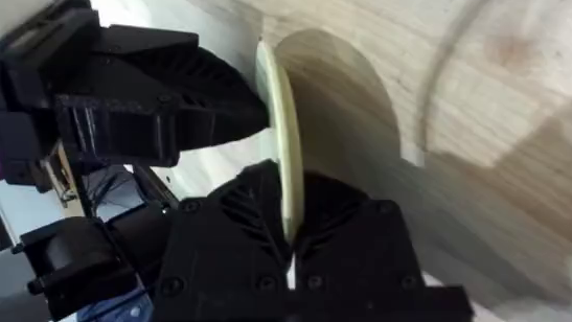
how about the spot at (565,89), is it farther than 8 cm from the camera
yes
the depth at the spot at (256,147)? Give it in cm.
26.6 cm
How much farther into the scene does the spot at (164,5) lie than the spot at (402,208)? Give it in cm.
9.7 cm
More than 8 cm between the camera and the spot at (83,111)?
yes
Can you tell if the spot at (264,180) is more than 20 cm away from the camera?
no
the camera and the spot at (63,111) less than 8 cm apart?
no
